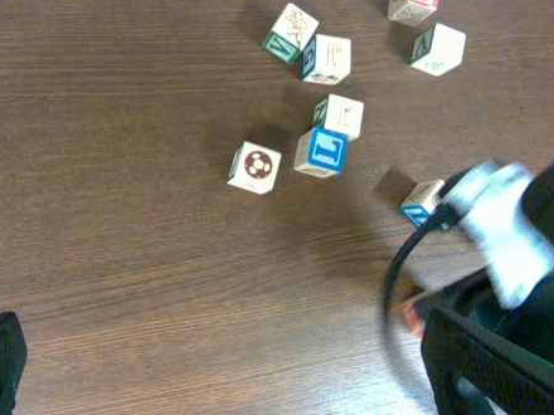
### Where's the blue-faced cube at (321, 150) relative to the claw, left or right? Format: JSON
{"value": "right"}

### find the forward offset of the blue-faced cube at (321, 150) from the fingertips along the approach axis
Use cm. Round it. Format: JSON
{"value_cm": 23}

